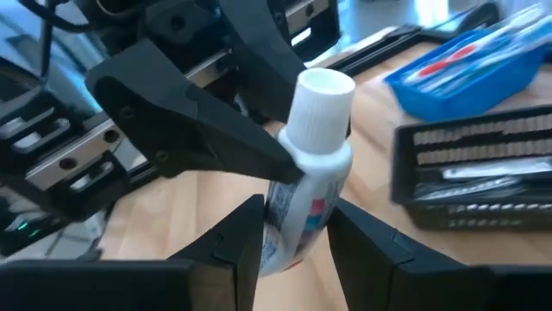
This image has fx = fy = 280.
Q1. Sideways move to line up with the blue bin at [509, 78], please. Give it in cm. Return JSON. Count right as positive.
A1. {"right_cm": 27.1}

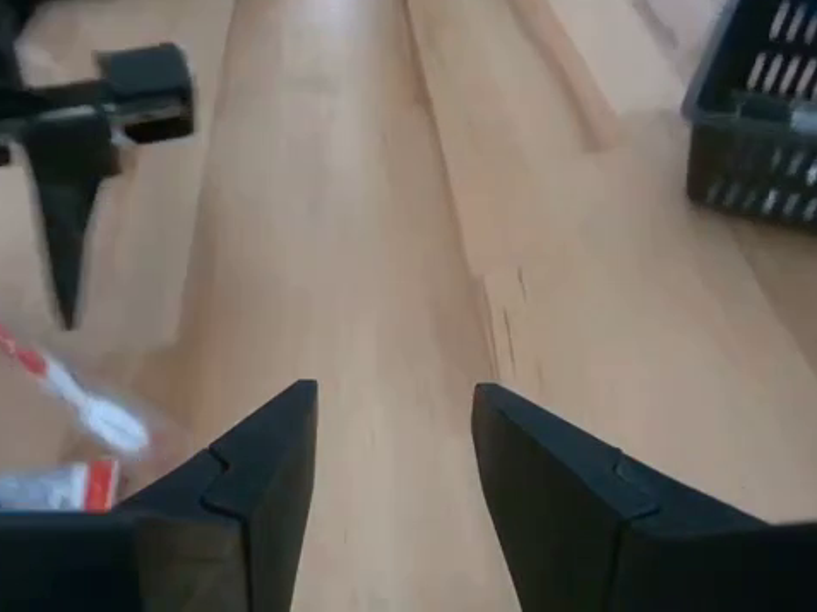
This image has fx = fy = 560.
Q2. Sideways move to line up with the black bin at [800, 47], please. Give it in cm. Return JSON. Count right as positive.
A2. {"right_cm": 19.8}

